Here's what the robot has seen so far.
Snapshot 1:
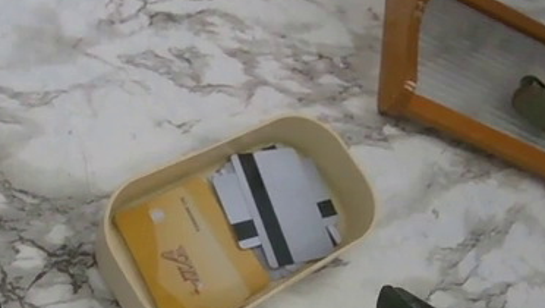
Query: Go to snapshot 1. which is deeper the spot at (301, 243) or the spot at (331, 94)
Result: the spot at (331, 94)
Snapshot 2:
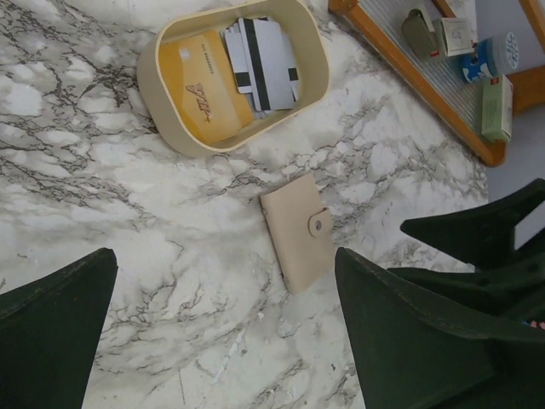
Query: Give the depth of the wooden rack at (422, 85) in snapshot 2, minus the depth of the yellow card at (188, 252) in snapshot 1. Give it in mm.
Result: 153 millimetres
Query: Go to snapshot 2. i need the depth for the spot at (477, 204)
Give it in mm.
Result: 733 millimetres
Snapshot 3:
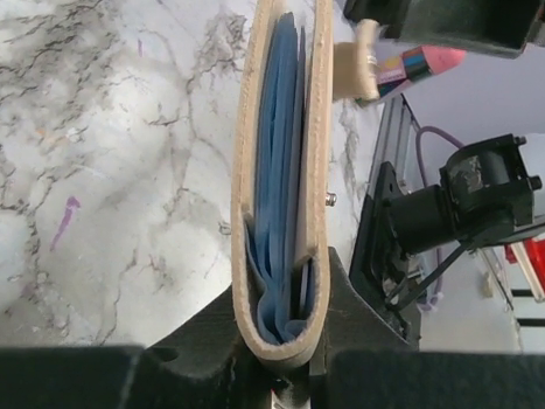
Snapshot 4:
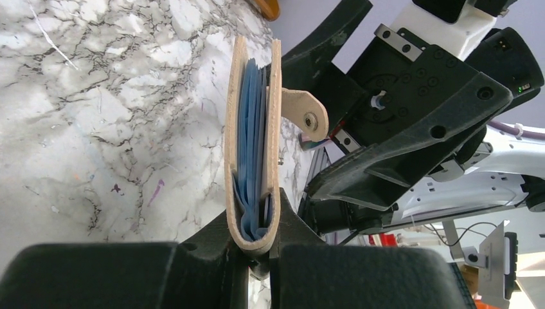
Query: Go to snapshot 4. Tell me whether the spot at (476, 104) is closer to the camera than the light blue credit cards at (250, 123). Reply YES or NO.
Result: NO
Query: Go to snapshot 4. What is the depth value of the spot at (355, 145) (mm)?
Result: 220 millimetres
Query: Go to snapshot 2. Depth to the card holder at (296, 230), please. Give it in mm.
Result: 380 millimetres
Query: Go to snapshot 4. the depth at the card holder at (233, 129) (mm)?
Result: 84 millimetres
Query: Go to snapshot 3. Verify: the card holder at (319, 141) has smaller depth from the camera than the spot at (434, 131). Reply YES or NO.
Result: YES
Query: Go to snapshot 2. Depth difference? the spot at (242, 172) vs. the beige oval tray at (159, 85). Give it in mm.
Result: 96 millimetres
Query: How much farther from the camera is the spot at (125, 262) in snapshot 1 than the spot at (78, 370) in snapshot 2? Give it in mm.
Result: 268 millimetres
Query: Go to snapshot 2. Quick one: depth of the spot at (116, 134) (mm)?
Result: 265 millimetres
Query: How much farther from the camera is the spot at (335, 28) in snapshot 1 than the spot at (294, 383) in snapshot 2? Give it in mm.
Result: 199 millimetres
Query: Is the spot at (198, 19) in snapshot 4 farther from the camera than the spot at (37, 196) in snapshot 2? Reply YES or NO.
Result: YES
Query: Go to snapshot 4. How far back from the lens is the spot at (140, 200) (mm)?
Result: 196 millimetres
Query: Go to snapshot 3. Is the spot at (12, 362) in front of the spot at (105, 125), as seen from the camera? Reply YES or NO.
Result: YES
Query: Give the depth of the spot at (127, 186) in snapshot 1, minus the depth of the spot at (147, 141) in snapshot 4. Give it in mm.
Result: 150 millimetres
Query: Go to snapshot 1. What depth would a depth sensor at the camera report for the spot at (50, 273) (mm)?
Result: 362 millimetres
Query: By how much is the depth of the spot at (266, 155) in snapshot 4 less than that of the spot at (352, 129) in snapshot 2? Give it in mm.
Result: 385 millimetres
